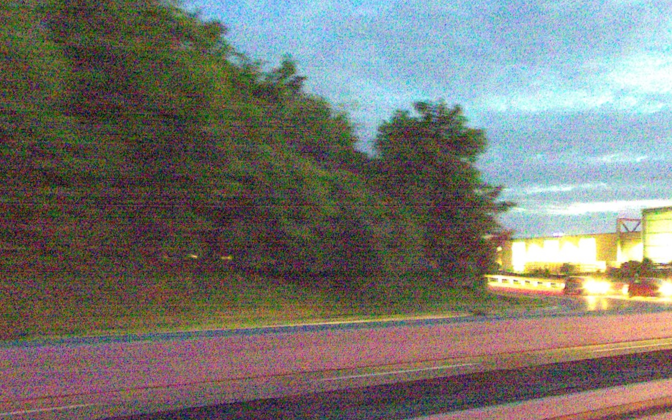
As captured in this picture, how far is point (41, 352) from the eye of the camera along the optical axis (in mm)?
11790

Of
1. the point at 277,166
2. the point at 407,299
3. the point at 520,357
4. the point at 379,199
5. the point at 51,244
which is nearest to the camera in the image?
the point at 520,357

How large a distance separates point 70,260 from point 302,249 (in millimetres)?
8058

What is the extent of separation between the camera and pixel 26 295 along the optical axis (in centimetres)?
1675

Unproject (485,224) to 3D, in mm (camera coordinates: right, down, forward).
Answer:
(8479, 815, 31287)

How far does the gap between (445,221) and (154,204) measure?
15.6m

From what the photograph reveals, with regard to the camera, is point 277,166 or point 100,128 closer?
point 100,128

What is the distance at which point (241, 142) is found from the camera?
2155 cm

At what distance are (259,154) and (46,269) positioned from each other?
8.44 metres

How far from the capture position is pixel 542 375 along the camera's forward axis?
7839mm

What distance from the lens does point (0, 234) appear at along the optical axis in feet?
57.6

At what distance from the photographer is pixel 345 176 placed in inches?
1026

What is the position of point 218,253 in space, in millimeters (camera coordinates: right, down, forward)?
(-4315, 1572, 20857)

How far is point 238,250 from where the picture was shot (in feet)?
69.4

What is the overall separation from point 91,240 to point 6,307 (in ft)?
10.4

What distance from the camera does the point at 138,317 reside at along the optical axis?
17242 mm

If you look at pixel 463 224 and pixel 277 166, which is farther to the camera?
pixel 463 224

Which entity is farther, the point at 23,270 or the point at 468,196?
the point at 468,196

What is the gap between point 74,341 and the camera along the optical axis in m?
13.2

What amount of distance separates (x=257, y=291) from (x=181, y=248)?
3063 millimetres

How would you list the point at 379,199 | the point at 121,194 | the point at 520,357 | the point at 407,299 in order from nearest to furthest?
the point at 520,357 < the point at 121,194 < the point at 407,299 < the point at 379,199

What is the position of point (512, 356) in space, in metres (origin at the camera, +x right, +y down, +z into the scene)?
(1.04, 0.82, 3.19)

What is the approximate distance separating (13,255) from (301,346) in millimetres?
10503
